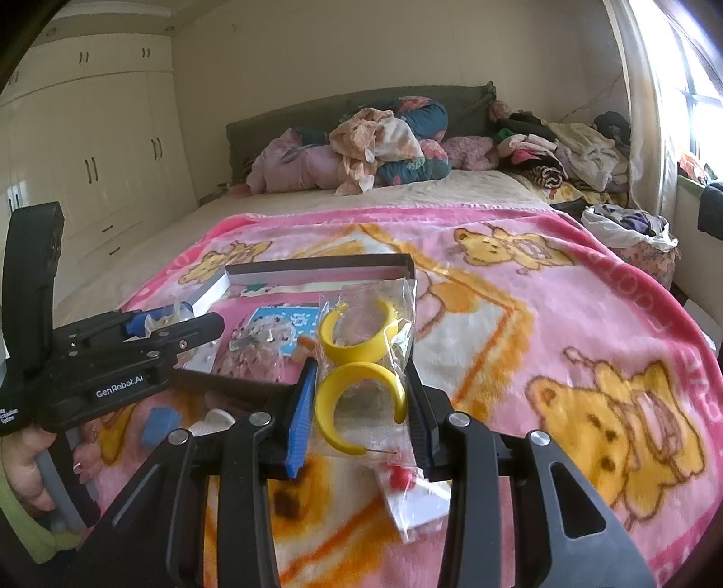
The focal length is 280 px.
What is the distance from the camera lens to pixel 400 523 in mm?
121

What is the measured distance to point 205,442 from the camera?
6.5cm

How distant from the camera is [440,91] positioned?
1515mm

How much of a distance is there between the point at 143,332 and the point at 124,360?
0.089 metres

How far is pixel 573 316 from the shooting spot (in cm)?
25.6

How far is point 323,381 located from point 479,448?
0.062 metres

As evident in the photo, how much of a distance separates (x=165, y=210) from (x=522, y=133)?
2.980m

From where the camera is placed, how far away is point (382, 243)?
0.514 metres

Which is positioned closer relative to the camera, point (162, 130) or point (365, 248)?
point (365, 248)

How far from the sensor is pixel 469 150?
1333 millimetres

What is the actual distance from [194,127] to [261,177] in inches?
62.27

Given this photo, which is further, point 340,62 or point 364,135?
point 340,62

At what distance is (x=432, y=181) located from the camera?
1087mm

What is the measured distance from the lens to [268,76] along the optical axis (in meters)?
1.720

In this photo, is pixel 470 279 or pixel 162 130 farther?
pixel 162 130

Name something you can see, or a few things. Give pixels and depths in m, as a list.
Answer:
- blue block (158, 423): 0.177 m
- pink bear blanket (565, 317): 0.257 m

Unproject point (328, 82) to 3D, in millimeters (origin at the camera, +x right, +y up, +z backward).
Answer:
(-240, 1701, -1707)

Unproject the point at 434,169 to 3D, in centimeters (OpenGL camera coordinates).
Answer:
(32.6, 54.7, -107.4)
